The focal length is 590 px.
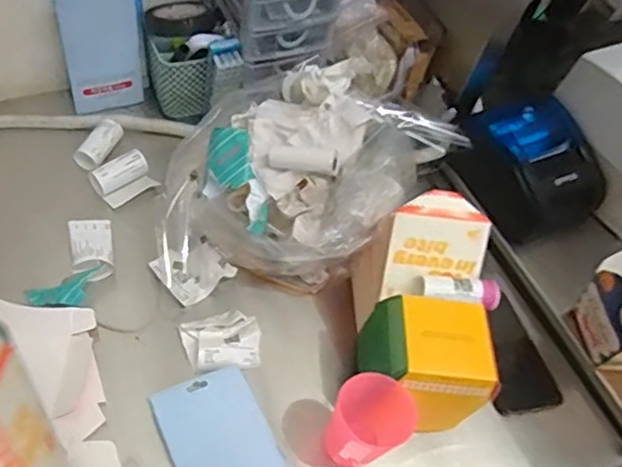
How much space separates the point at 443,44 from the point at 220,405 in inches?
24.37

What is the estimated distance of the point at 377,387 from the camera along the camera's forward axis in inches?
24.94

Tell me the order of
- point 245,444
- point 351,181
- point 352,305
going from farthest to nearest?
1. point 352,305
2. point 351,181
3. point 245,444

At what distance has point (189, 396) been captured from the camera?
2.155ft

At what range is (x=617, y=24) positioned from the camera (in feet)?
4.182

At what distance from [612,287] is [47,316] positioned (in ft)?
2.169

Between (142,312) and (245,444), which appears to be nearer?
(245,444)

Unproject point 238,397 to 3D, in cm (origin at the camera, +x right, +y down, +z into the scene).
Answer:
(-8.7, 19.0, 67.0)

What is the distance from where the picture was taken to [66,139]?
34.89 inches

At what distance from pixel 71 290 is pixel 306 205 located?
0.316m

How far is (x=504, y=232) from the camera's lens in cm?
92.8

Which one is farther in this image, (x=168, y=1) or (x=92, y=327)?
(x=168, y=1)

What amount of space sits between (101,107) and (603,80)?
72.1cm

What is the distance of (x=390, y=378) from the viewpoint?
63.4 cm

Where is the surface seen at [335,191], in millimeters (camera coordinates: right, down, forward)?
(22, -47, 709)

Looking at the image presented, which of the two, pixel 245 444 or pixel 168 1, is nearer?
pixel 245 444

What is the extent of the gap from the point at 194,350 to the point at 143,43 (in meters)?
0.503

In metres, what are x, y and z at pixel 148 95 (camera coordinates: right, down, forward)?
(-0.277, -0.230, 0.972)

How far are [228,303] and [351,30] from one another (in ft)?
1.423

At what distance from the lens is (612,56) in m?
0.893

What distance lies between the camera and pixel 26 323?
673 millimetres

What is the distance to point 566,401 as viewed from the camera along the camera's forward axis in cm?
78.5

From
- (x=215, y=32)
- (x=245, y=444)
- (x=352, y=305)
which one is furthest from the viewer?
(x=215, y=32)
